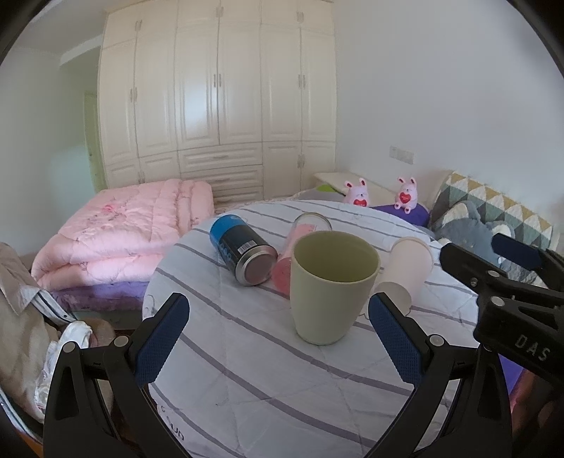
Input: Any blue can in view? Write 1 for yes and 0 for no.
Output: 1
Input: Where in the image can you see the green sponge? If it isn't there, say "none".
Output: none
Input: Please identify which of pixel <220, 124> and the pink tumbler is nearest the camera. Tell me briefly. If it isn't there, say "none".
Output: The pink tumbler is the nearer one.
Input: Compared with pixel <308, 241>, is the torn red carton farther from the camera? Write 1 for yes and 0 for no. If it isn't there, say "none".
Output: none
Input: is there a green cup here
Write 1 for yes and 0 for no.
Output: 1
